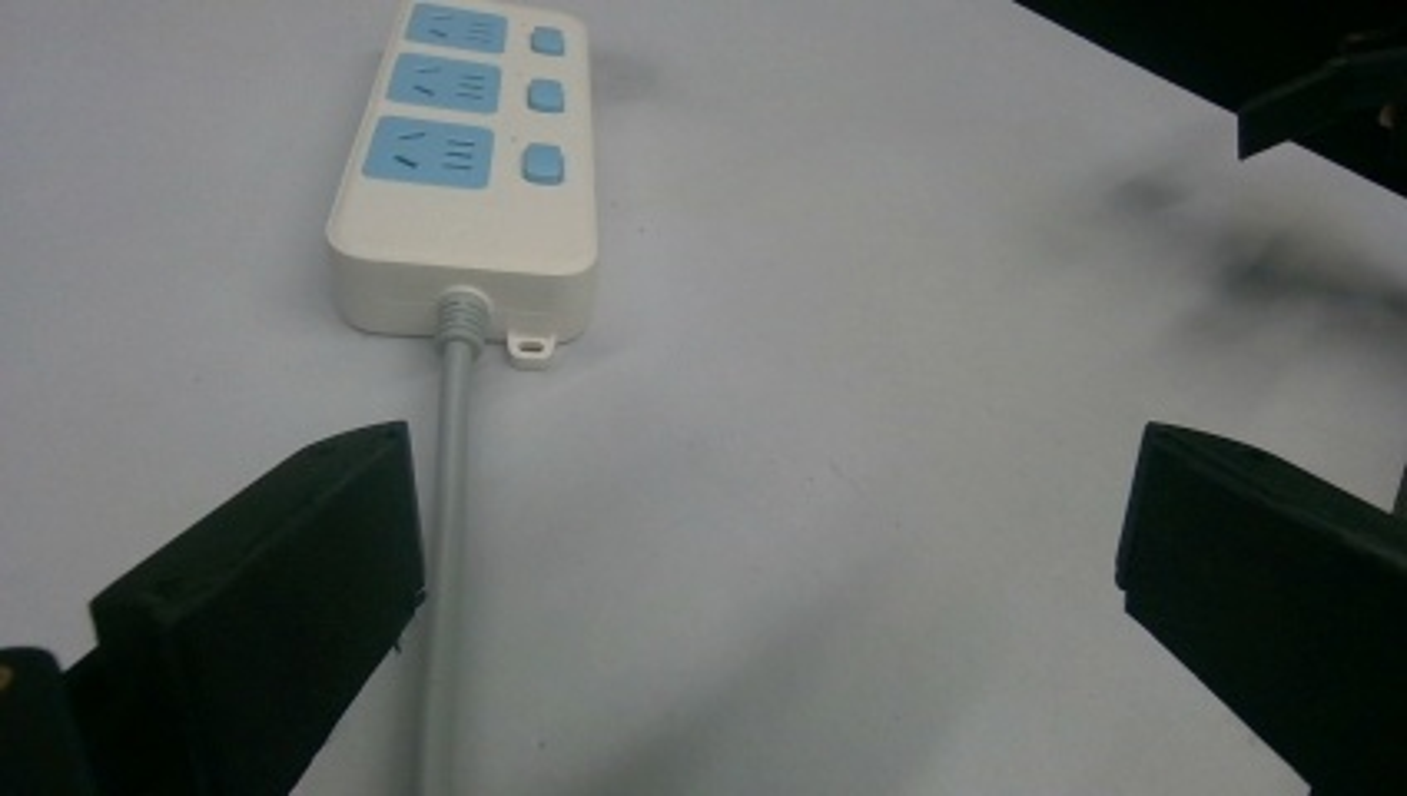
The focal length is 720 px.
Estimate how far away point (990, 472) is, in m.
0.216
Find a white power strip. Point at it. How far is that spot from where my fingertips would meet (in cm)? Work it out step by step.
Where the fingertips would meet: at (769, 439), depth ≈ 11.2 cm
White power strip: at (466, 194), depth ≈ 20.4 cm
Ahead = object depth - fingertip depth = 20.4 - 11.2 = 9.2 cm
Right of the fingertips ≈ -7.7 cm
Down from the fingertips ≈ -6.4 cm
Total distance = √(ahead² + right² + down²) = √(9.2² + (-7.7)² + (-6.4)²) = 13.6 cm
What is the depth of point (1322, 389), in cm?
28.8
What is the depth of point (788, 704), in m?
0.156
